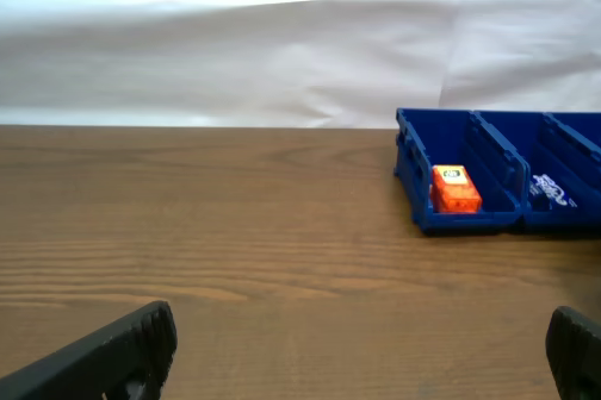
If the image centre were the origin and the x-axis pointed right, would the orange pack's x value be negative or positive? positive
Would it be wrong to say the orange pack is in the right half of the picture? no
